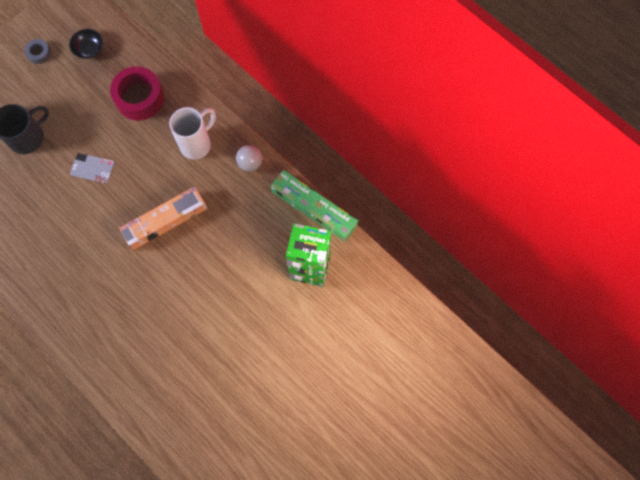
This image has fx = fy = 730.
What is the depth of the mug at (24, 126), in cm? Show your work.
True size ≈ 9.8 cm
Endpoints: (24, 108), (24, 153)
Size in the image = 153 - 108 = 45 px
Distance = focal length * true size / size in the image = 730 * 9.8 / 45 = 159.0 cm
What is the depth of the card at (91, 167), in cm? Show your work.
True size ≈ 8.3 cm
Endpoints: (74, 163), (110, 172)
Size in the image = sqrt((110 - 74)^2 + (172 - 163)^2) = 37 px
Distance = focal length * true size / size in the image = 730 * 8.3 / 37 = 163.8 cm
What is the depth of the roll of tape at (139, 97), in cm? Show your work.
True size ≈ 12.1 cm
Endpoints: (125, 69), (149, 117)
Size in the image = sqrt((149 - 125)^2 + (117 - 69)^2) = 54 px
Distance = focal length * true size / size in the image = 730 * 12.1 / 54 = 163.6 cm
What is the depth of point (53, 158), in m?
1.623
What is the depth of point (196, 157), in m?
1.612
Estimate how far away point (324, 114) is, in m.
2.144
